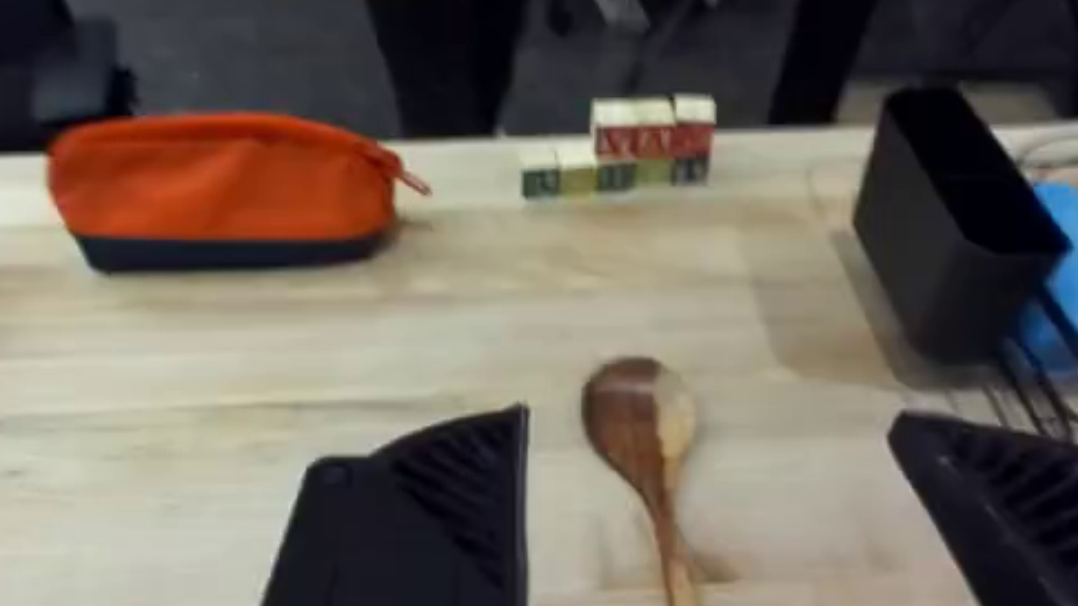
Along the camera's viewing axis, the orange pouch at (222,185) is 21.6 in out.
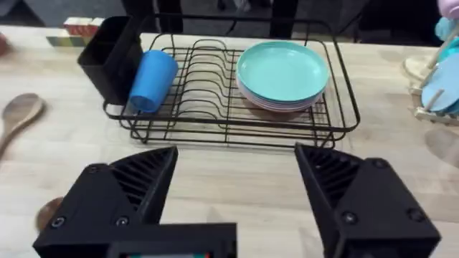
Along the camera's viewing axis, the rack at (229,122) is 15.5 in out.
